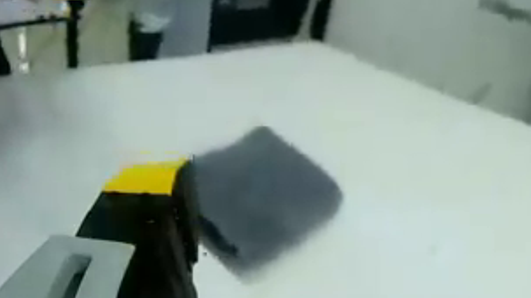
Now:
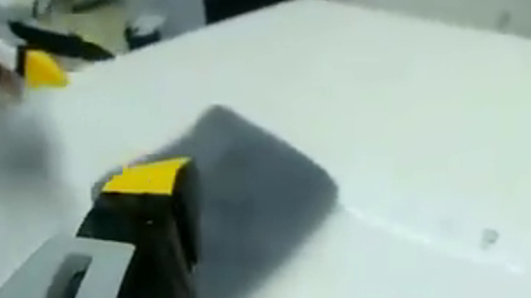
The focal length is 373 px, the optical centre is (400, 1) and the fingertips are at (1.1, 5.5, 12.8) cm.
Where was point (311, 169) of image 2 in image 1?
[325, 179]
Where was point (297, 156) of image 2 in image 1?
[315, 168]
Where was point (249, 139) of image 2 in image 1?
[282, 150]
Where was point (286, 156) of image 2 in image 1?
[311, 169]
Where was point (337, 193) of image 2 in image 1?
[342, 199]
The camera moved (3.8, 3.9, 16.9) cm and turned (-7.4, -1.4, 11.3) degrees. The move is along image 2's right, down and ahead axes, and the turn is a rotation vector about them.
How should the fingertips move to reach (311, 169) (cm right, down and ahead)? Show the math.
Same point in image 1: (325, 179)
Lens distortion: too large to triangulate
Depth by eye ≈ 30.8 cm
Right of the camera ≈ -8.1 cm
Down from the camera ≈ 15.3 cm
Offset = (right, down, depth) − fingertips = (-8.1, 15.3, 30.8) − (1.1, 5.5, 12.8) = (-9.2, 9.8, 18.0) cm
Would the fingertips close on that exact spot? no
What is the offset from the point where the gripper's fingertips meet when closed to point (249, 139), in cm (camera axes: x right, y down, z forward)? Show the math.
Same point in image 1: (282, 150)
Lens distortion: too large to triangulate
Depth by eye ≈ 32.0 cm
Right of the camera ≈ -14.5 cm
Down from the camera ≈ 13.3 cm
Offset = (right, down, depth) − fingertips = (-14.5, 13.3, 32.0) − (1.1, 5.5, 12.8) = (-15.6, 7.8, 19.2) cm
Would the fingertips close on that exact spot? no
